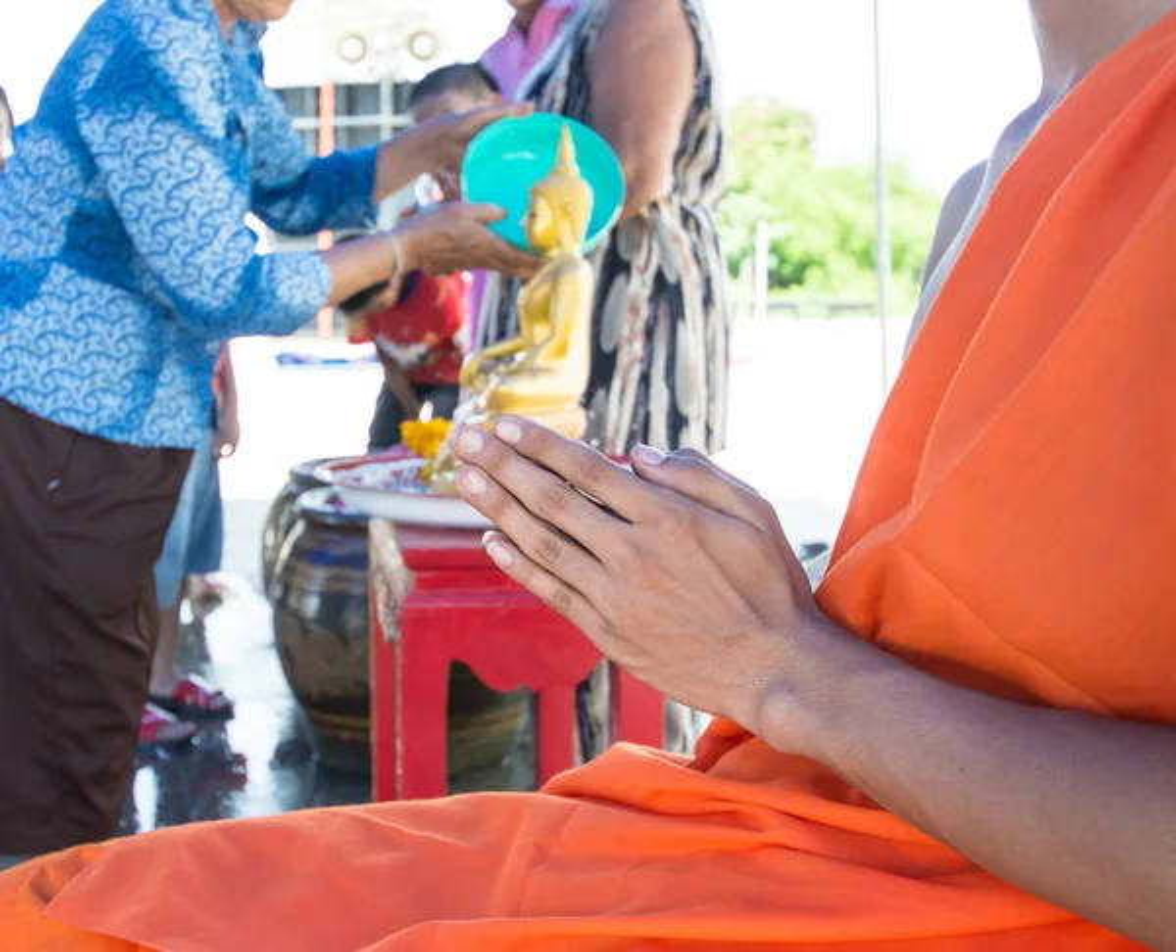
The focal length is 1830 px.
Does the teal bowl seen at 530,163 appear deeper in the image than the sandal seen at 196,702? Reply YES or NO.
NO
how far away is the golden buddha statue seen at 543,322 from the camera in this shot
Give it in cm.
about 248cm
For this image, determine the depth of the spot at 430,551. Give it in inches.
about 85in
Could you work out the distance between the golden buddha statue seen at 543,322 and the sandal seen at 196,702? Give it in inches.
about 53in
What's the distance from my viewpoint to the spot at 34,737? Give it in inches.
about 96in
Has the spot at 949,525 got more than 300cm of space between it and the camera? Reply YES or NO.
NO
